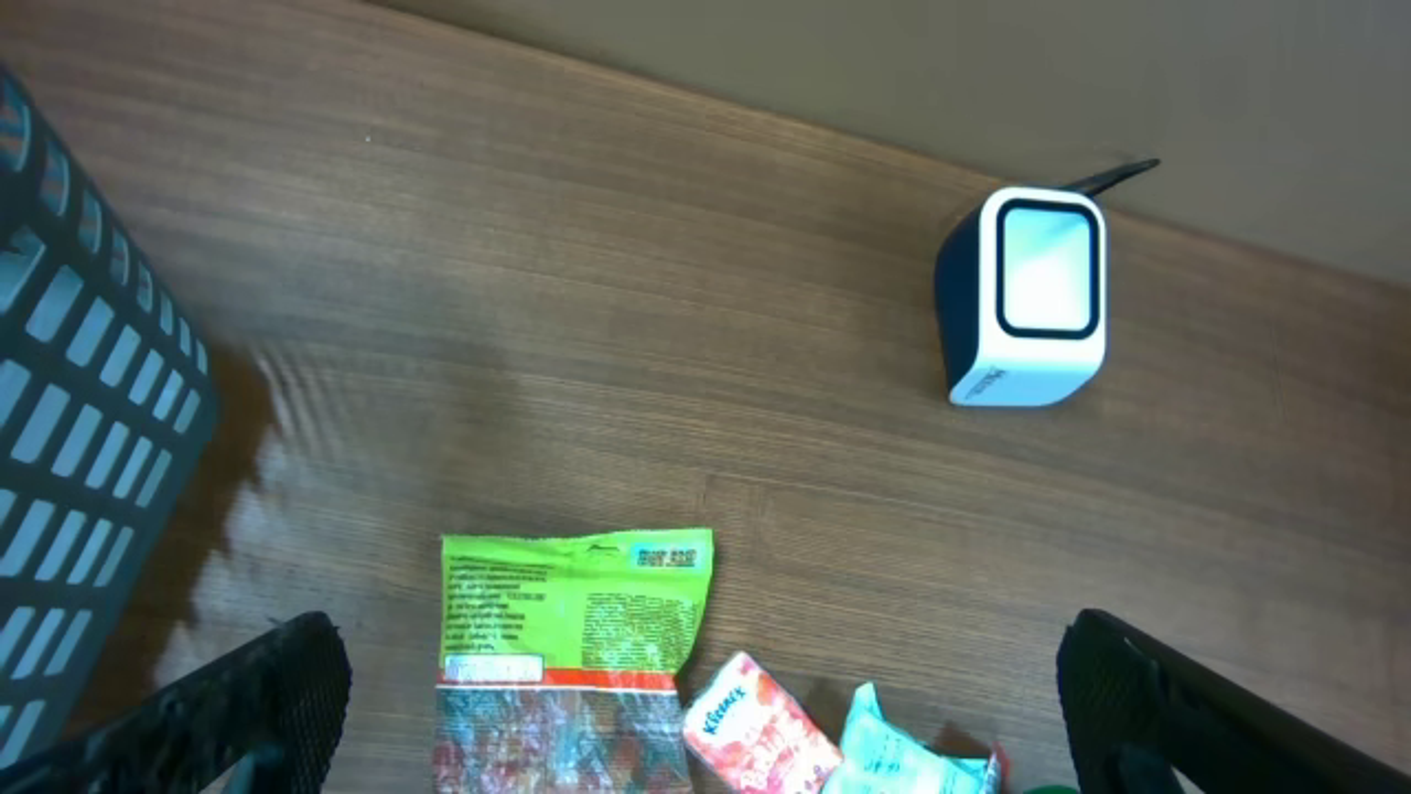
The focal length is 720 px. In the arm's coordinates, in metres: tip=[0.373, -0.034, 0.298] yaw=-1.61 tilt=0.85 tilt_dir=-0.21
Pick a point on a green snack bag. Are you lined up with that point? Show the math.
Green snack bag: at (578, 640)
Going straight down, the gripper lands at: (595, 670)
Gap right in the picture ≈ -0.010 m
Gap up in the picture ≈ 0.015 m
Picture right, in the arm's axes = (cos(yaw), sin(yaw)) = (cos(-1.61), sin(-1.61)) = (-0.039, -0.999)
Picture up, in the arm's axes = (-sin(yaw), cos(yaw)) = (0.999, -0.039)
Move = gap right * picture right + gap up * picture up = -0.010 * (-0.039, -0.999) + 0.015 * (0.999, -0.039) = (0.015, 0.009) m
Target = tip + move = (0.373, -0.034) + (0.015, 0.009) = (0.388, -0.025) m
Distance to move = sqrt(0.015^2 + 0.009^2) = 0.017 m
Lined up (within 0.02 m)? 0.017 < 0.02, so yes
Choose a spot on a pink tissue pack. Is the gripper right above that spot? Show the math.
Pink tissue pack: at (757, 728)
Going straight down, the gripper lands at: (595, 670)
Gap right in the picture ≈ 0.082 m
Gap up in the picture ≈ -0.026 m
Picture right, in the arm's axes = (cos(yaw), sin(yaw)) = (cos(-1.61), sin(-1.61)) = (-0.039, -0.999)
Picture up, in the arm's axes = (-sin(yaw), cos(yaw)) = (0.999, -0.039)
Move = gap right * picture right + gap up * picture up = 0.082 * (-0.039, -0.999) + (-0.026) * (0.999, -0.039) = (-0.029, -0.081) m
Target = tip + move = (0.373, -0.034) + (-0.029, -0.081) = (0.344, -0.115) m
Distance to move = sqrt((-0.029)^2 + (-0.081)^2) = 0.086 m
Lined up (within 0.02 m)? 0.086 >= 0.02, so no
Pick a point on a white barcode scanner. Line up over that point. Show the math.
White barcode scanner: at (1026, 298)
Going straight down, the gripper lands at: (595, 670)
Gap right in the picture ≈ 0.242 m
Gap up in the picture ≈ 0.214 m
Picture right, in the arm's axes = (cos(yaw), sin(yaw)) = (cos(-1.61), sin(-1.61)) = (-0.039, -0.999)
Picture up, in the arm's axes = (-sin(yaw), cos(yaw)) = (0.999, -0.039)
Move = gap right * picture right + gap up * picture up = 0.242 * (-0.039, -0.999) + 0.214 * (0.999, -0.039) = (0.204, -0.250) m
Target = tip + move = (0.373, -0.034) + (0.204, -0.250) = (0.577, -0.284) m
Distance to move = sqrt(0.204^2 + (-0.250)^2) = 0.323 m
Lined up to begin with (within 0.02 m)? 0.323 >= 0.02, so no
